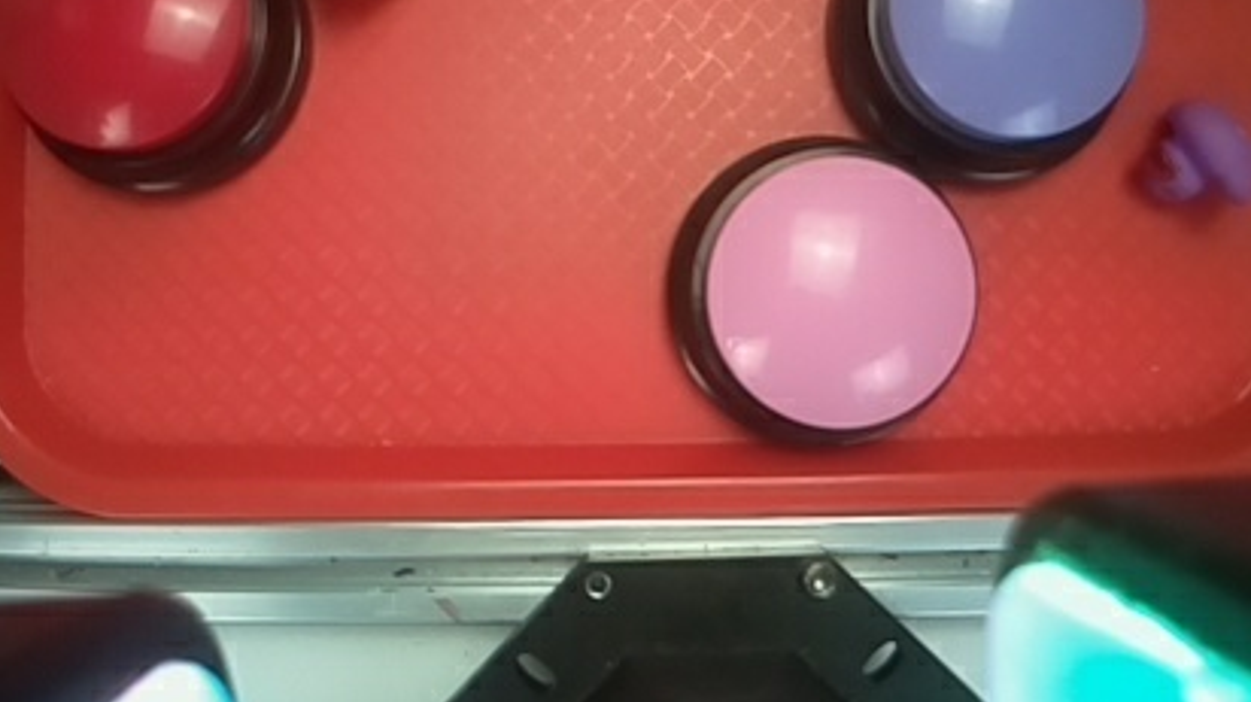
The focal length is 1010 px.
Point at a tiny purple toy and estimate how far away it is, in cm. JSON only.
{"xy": [1203, 162], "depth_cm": 27.6}
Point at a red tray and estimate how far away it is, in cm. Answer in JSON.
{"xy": [523, 366], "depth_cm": 29.4}
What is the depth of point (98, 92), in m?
0.266
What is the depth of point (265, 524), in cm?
28.0
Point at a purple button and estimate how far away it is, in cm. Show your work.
Pixel: (1009, 10)
Opposite edges: (869, 25), (1143, 25)
Size in the image = 1143 - 869 = 274 px
Real size ≈ 7.5 cm
Depth = focal length · real size / size in the image = 1010 · 7.5 / 274 = 27.6 cm
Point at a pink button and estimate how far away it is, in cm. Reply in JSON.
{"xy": [842, 287], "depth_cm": 26.5}
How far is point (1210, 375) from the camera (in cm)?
30.0
